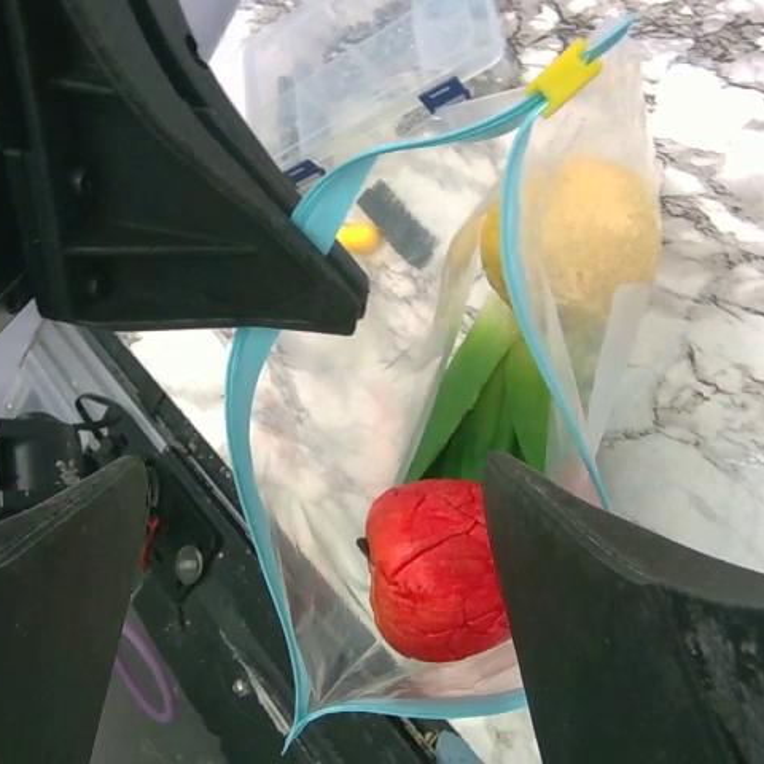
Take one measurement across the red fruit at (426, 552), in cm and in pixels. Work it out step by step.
True size ≈ 6.0 cm
Opposite edges: (412, 483), (449, 660)
Size in pixels = √((449 - 412)² + (660 - 483)²) = 181 px
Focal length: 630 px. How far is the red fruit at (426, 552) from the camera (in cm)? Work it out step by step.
Distance from the camera = focal length · true size / size in pixels = 630 · 6.0 / 181 = 20.9 cm
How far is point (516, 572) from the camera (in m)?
0.122
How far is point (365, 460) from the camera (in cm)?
42.1
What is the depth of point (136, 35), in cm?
13.5
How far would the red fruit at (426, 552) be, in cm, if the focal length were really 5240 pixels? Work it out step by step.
Distance from the camera = focal length · true size / size in pixels = 5240 · 6.0 / 181 = 173.7 cm
